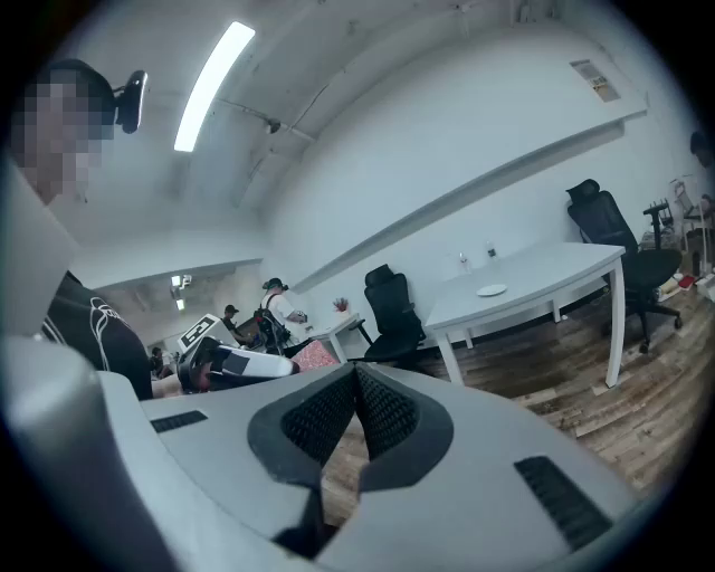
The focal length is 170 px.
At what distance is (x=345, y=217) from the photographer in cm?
180.2

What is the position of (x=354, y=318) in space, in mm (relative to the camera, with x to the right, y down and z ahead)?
(-36, 447, 2070)

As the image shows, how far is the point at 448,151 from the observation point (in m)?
1.14

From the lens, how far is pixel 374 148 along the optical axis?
145.0cm

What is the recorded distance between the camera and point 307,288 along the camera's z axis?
8.373ft

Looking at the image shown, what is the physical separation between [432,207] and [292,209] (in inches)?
72.71

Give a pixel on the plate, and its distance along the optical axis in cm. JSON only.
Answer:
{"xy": [491, 291], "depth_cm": 71.8}

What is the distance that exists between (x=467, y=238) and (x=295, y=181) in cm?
224.7

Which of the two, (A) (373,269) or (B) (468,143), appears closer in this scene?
(B) (468,143)

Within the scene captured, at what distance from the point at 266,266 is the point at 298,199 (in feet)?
3.85

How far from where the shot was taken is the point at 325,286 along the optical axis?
2348 millimetres

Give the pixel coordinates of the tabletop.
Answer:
(552, 270)

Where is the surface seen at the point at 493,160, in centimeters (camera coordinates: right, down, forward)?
(110.6, -100.3, 96.8)

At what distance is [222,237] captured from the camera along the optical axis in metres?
2.02

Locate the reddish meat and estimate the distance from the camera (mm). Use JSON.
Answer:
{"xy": [317, 355], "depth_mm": 168}

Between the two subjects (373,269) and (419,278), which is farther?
(373,269)

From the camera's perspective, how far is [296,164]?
6.578 feet

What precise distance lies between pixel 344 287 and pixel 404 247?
3.055ft

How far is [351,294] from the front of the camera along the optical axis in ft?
7.05
